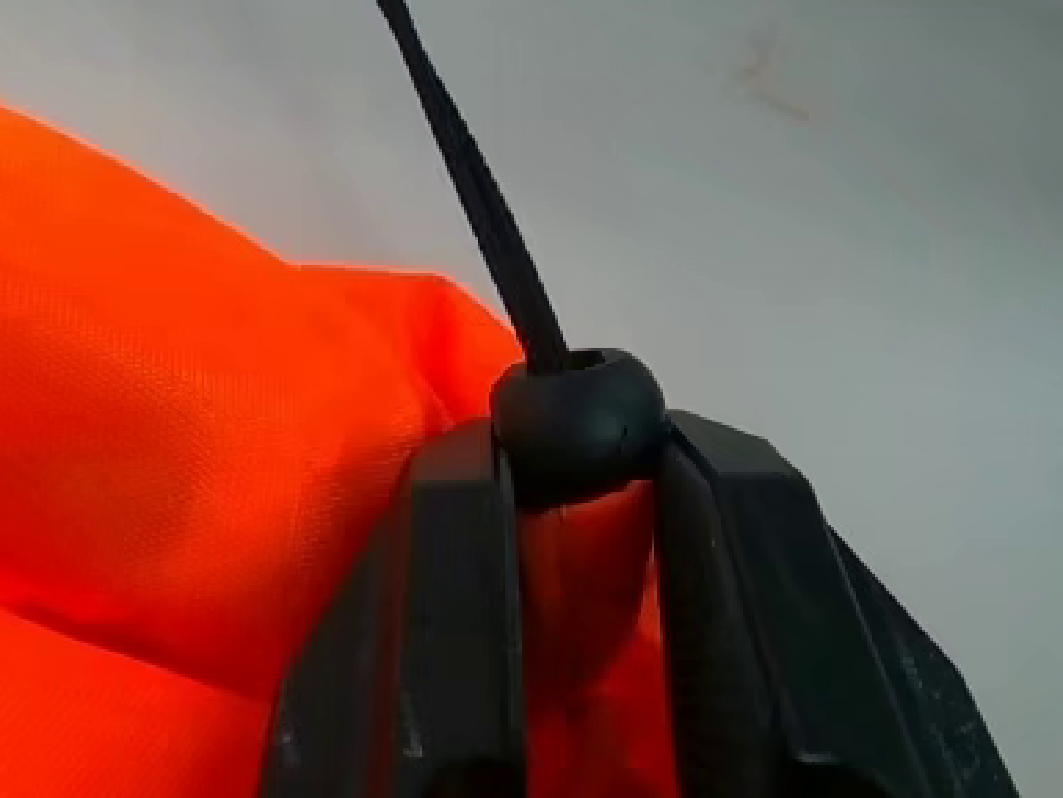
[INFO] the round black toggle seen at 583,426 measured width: 1.4 cm
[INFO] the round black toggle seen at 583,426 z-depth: 8.8 cm
